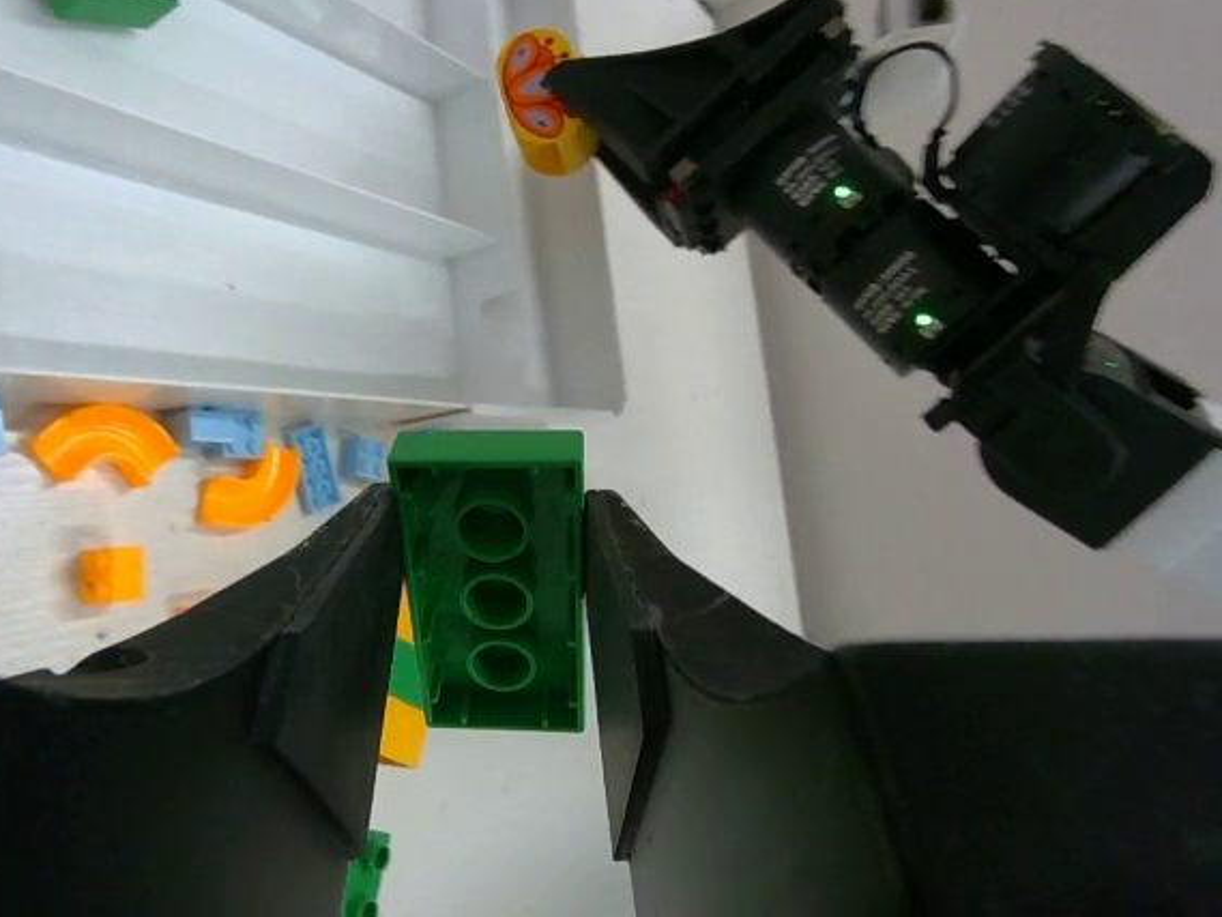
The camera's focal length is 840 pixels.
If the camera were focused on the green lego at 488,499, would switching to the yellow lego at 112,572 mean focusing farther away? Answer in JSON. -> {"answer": "yes"}
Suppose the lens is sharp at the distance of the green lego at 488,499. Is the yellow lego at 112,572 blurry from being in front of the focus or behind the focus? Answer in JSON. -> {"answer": "behind the focus"}
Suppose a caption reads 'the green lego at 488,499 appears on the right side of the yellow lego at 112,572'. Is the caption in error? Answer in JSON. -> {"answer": "no"}
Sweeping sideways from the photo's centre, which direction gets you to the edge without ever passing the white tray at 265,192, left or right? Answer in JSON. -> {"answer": "right"}
